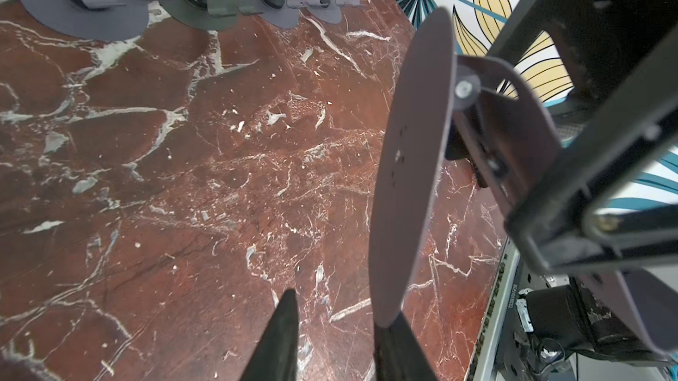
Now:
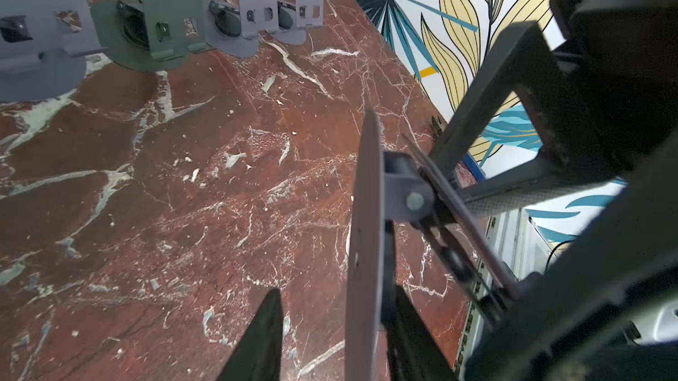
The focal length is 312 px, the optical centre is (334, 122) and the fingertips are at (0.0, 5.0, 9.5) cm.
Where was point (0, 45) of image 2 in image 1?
out of view
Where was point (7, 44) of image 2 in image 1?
out of view
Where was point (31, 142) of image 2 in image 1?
[103, 76]
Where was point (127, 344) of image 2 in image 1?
[181, 263]
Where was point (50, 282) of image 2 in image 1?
[117, 197]
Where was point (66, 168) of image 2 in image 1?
[131, 102]
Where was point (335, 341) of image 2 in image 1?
[364, 297]
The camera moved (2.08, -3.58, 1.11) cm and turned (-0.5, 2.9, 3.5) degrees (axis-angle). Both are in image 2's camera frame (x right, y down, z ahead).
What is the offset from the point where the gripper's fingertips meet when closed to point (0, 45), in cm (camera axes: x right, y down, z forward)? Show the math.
Match in image 1: out of view, so can't triangulate
Depth by eye ≈ 18.4 cm
Right of the camera ≈ -19.8 cm
Down from the camera ≈ -4.3 cm
Offset = (right, down, depth) - fingertips = (-19.8, -4.3, 18.4) - (0.0, 5.0, 9.5) = (-19.8, -9.3, 8.9) cm
Between the fingers? no
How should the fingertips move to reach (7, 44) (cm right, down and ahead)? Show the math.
Match in image 1: out of view, so can't triangulate
Depth by eye ≈ 18.7 cm
Right of the camera ≈ -19.7 cm
Down from the camera ≈ -4.4 cm
Offset = (right, down, depth) - fingertips = (-19.7, -4.4, 18.7) - (0.0, 5.0, 9.5) = (-19.7, -9.4, 9.2) cm
Between the fingers? no
